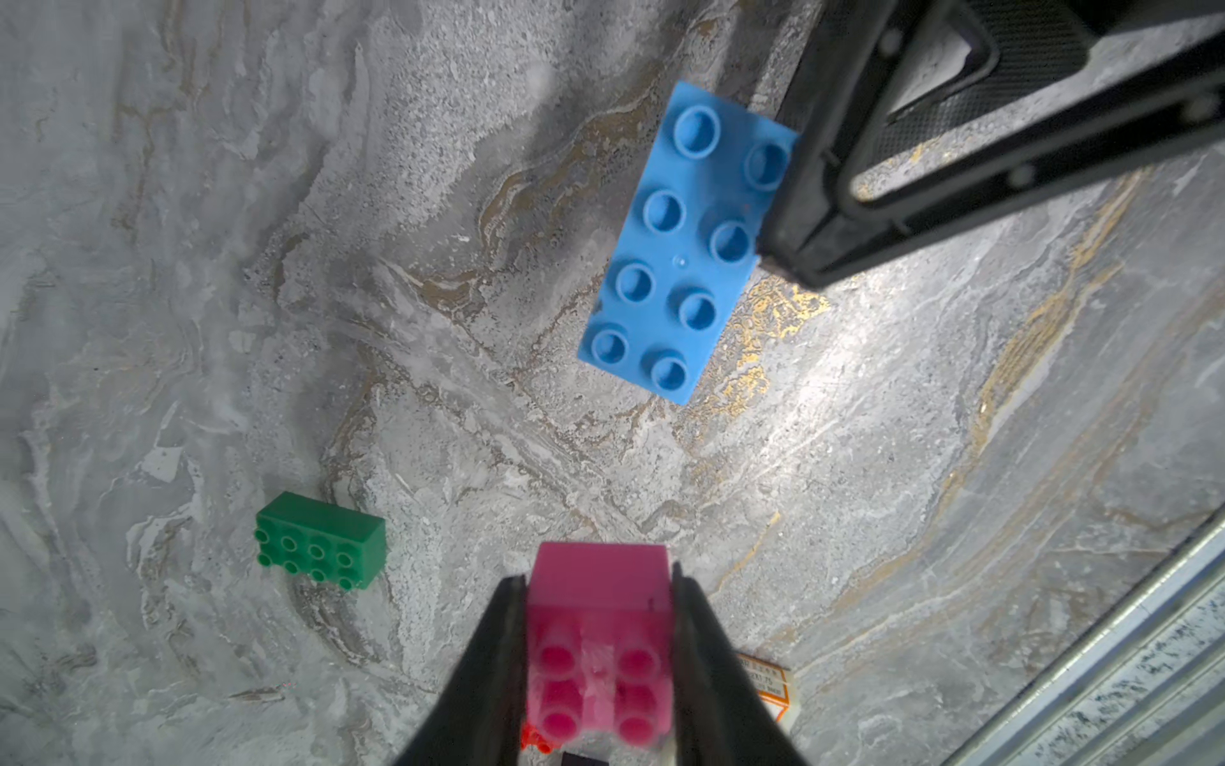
Suppose a leash fixed at the camera lets a toy go as far as the pink lego brick @ (597, 588) at most. Could the toy get to the green brick @ (325, 540)? -> No.
Tap the green brick @ (325, 540) on its side farthest from the pink lego brick @ (597, 588). Does it scoot right or left as the camera sees it? -> Right.
If the photo were cut along a vertical line running between the wide light-blue brick @ (683, 262) and the green brick @ (325, 540), which piece would hold the wide light-blue brick @ (683, 262), the right or left one? -> Right.
If the image were displayed upside down on a monitor, which of the wide light-blue brick @ (683, 262) or the green brick @ (325, 540) would a viewer see further down the screen? -> The wide light-blue brick.
